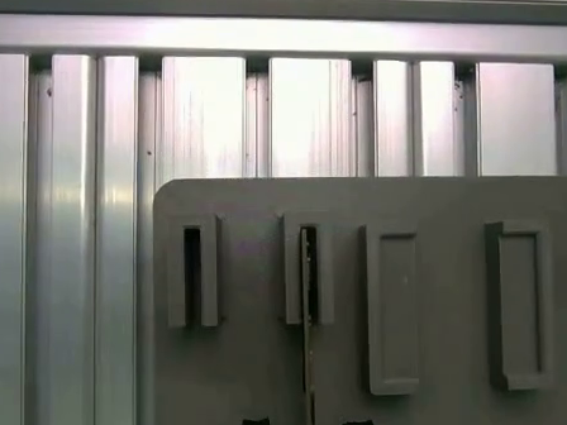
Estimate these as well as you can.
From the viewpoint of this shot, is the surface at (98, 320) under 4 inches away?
no
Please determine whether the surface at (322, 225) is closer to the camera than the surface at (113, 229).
yes
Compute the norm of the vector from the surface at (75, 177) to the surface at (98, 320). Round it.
Looks like 2 inches.
